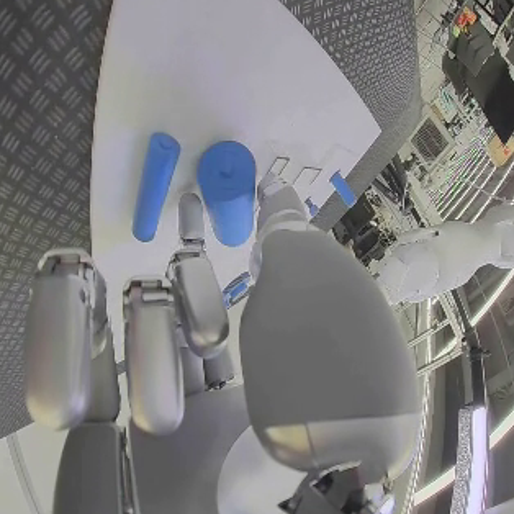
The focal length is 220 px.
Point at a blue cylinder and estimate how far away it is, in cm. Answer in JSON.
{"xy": [162, 154], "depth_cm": 8.6}
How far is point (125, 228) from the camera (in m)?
0.12
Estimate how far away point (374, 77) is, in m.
0.17
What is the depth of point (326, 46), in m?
0.11
